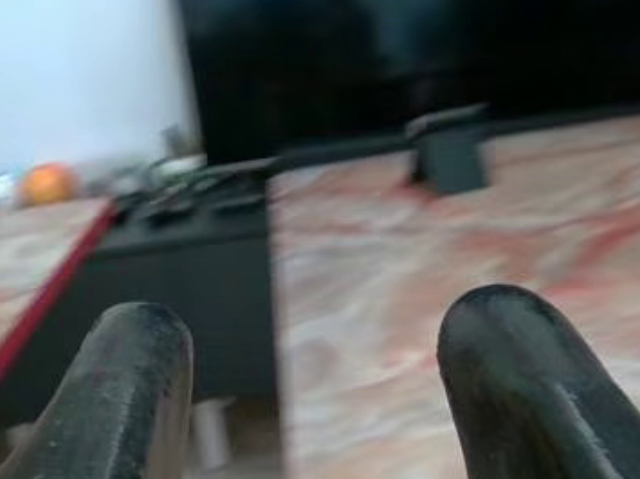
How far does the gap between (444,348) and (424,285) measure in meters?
0.413

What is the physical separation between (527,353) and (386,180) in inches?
29.78

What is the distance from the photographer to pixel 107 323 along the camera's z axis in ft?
0.307

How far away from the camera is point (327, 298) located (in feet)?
1.705

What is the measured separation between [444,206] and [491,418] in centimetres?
63.3

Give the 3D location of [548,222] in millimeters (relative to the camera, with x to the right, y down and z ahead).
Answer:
(188, -12, 618)

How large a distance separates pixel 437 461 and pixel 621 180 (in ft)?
1.562

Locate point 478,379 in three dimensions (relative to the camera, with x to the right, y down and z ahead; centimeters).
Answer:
(2.0, 1.7, 9.1)

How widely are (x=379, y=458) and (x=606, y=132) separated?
0.706 m

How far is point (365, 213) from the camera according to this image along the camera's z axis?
720 mm

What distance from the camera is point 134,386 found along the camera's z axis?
7.4 cm

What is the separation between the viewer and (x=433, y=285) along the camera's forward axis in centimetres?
51.5

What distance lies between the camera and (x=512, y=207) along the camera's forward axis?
2.203 feet

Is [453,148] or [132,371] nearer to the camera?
[132,371]

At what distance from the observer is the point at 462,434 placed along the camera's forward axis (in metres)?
0.102

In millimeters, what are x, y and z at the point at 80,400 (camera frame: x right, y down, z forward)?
(-24, 16, 71)

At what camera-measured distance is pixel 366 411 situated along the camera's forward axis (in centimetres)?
36.9

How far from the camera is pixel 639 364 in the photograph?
379 mm

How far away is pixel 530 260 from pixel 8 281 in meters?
0.452
